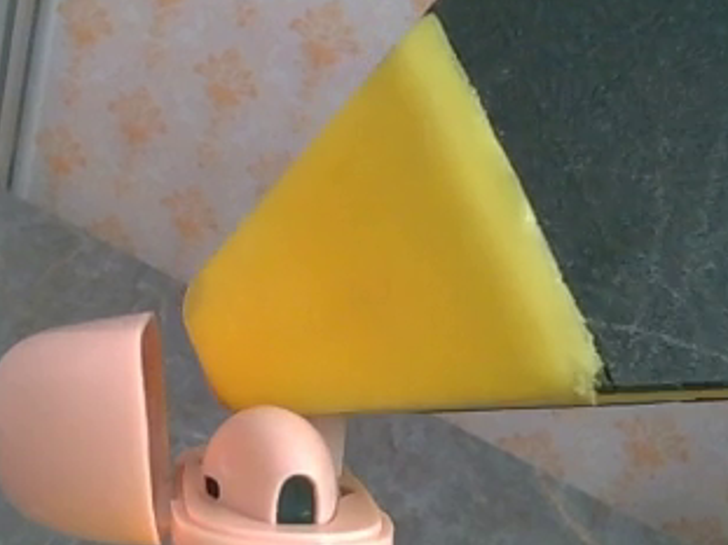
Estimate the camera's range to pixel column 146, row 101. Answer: 31.1 inches
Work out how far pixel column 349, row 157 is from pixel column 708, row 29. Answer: 1.2 inches
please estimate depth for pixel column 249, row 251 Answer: 3.5 inches
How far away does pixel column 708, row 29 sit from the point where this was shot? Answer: 3.2 inches
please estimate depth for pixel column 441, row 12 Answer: 3.1 inches
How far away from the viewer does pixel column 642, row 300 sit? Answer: 3.1 inches
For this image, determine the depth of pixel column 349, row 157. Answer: 3.3 inches
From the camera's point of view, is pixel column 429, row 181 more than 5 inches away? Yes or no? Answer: no
